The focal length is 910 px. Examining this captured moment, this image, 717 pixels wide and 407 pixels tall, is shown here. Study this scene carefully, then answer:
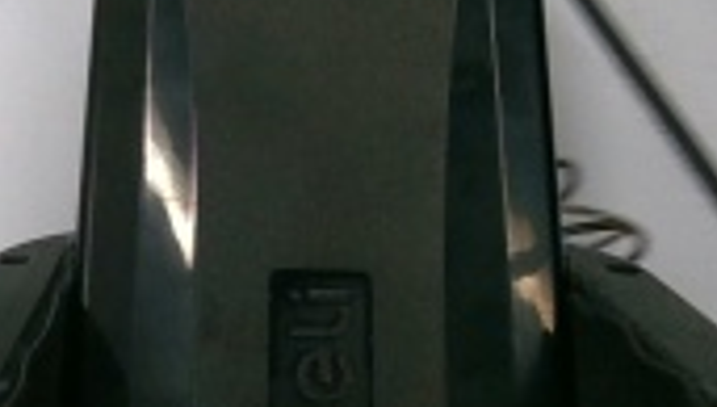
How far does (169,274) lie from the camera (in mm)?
79

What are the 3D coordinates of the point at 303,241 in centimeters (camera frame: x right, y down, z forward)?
(-0.5, 0.3, 8.1)

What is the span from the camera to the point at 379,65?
0.09 meters

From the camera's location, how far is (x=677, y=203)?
0.445 ft

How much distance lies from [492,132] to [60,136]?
6.5 centimetres

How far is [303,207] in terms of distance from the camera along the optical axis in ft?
0.27

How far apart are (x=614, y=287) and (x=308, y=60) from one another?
3.5 cm

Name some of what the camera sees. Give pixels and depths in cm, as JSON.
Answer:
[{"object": "black eraser", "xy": [312, 253], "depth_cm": 8.1}]

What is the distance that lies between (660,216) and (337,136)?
66mm

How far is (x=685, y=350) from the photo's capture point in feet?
0.24

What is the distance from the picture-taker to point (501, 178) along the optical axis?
0.09m

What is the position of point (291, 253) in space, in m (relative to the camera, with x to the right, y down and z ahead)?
(-0.006, 0.005, 0.081)

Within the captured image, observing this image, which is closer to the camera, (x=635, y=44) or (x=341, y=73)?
(x=341, y=73)

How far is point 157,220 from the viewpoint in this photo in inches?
3.16

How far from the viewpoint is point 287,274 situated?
8.0 cm

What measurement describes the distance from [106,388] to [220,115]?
0.088 feet

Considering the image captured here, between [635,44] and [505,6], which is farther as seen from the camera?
[635,44]
